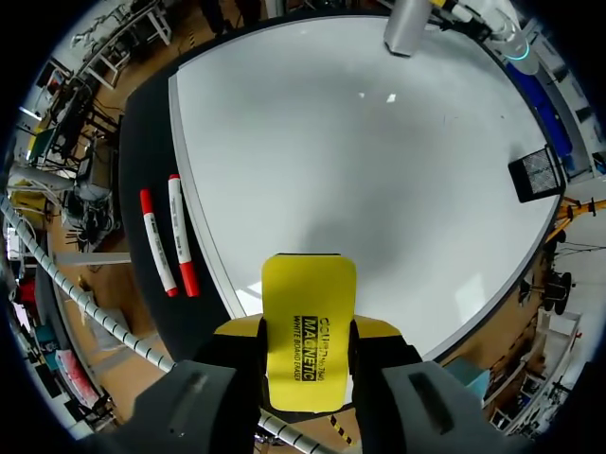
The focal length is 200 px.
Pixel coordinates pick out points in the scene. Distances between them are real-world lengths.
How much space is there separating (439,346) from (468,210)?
17.4 centimetres

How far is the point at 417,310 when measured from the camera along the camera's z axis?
0.596 feet

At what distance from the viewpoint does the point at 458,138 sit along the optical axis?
19.5 cm

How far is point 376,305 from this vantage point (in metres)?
0.18

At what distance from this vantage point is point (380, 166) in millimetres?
193

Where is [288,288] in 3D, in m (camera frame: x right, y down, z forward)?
(-0.010, 0.027, 0.094)

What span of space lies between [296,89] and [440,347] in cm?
37.1

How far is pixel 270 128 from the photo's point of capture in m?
0.20

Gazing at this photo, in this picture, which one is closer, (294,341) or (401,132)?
(294,341)

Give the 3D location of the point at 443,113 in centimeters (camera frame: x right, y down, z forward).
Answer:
(19.5, -17.1, 19.9)

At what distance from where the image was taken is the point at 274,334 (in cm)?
9.0

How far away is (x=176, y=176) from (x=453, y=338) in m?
0.40

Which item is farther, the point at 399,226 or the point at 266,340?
the point at 399,226

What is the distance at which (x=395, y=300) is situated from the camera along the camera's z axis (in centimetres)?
18.3

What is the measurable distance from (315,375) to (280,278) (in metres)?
0.06

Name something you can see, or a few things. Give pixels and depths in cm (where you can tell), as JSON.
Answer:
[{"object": "yellow eraser", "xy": [308, 292], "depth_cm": 9.4}, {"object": "probe", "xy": [404, 26]}]

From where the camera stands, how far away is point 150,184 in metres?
0.20
